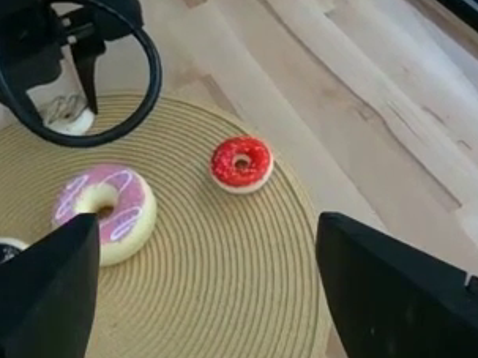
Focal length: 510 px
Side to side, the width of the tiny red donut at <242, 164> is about 4.9 centimeters.
